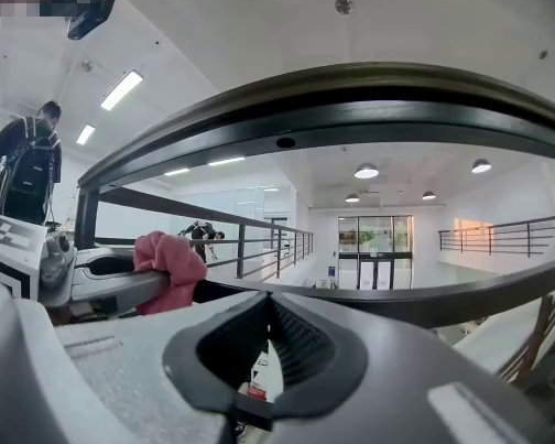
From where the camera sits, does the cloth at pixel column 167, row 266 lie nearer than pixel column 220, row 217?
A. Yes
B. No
A.
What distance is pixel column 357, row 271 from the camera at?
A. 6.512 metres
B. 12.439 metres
A.
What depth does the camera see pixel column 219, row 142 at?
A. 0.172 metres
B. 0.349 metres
A.
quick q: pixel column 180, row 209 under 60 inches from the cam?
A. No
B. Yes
B.
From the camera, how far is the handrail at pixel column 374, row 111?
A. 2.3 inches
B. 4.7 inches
B.
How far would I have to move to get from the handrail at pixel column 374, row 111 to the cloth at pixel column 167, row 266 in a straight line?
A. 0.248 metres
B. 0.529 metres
A.
